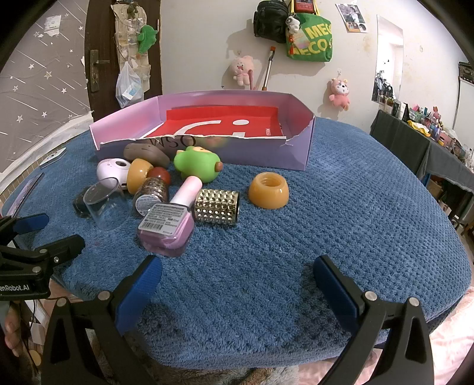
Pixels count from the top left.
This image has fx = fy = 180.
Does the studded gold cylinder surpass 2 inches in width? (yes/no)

No.

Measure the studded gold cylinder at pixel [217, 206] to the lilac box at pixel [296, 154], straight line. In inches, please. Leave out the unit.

4

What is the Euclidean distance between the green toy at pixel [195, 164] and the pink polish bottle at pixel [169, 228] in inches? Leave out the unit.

3

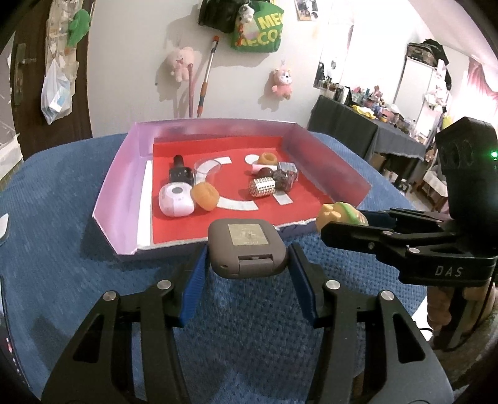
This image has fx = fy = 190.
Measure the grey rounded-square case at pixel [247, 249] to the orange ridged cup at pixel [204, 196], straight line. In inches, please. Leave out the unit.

5

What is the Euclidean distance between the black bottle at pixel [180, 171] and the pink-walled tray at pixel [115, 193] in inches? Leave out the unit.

4

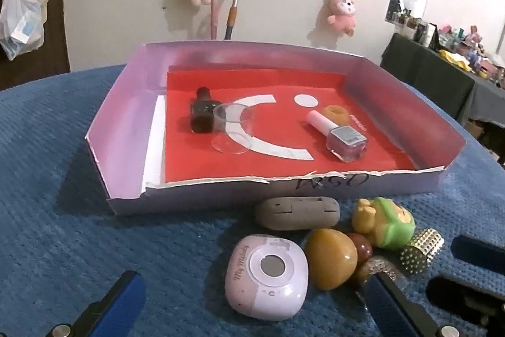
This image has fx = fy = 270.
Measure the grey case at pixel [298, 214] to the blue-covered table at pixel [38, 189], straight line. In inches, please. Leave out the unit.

9

